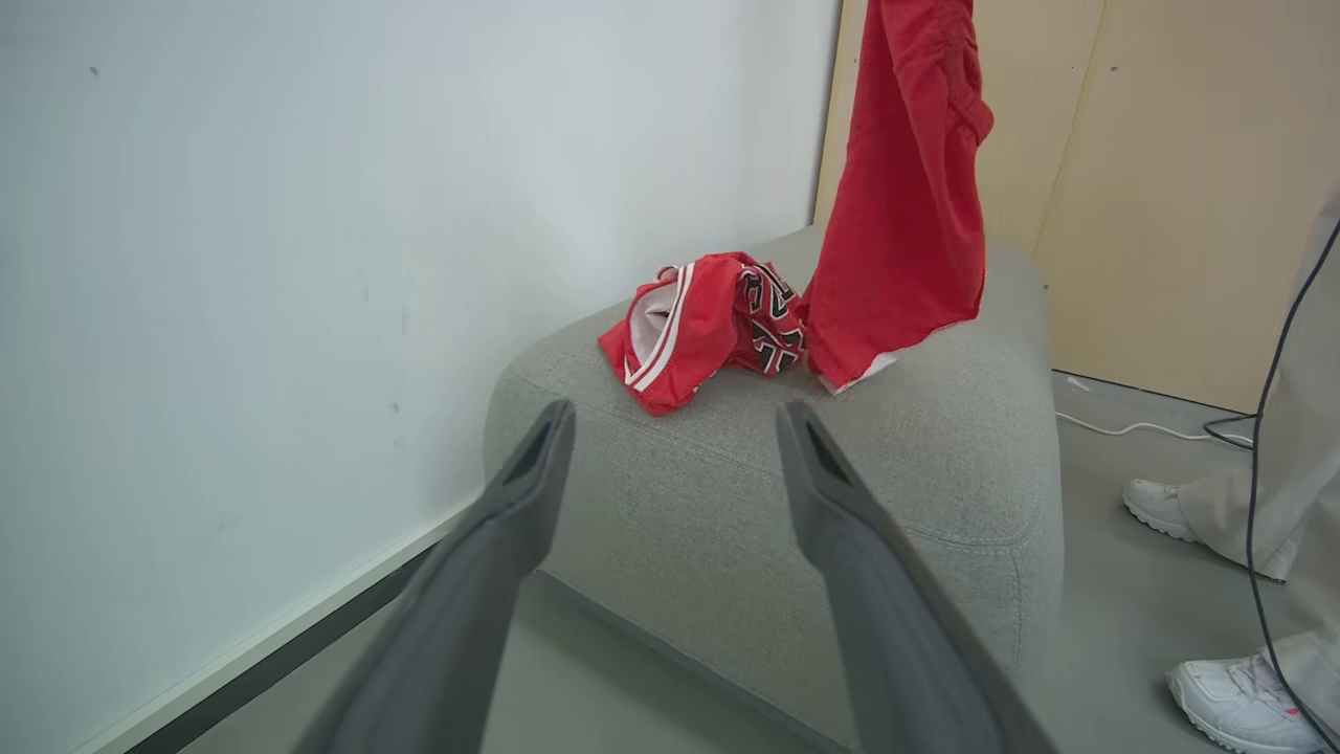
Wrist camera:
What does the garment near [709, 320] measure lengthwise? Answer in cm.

18.4 centimetres

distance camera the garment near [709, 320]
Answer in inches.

16.6 inches

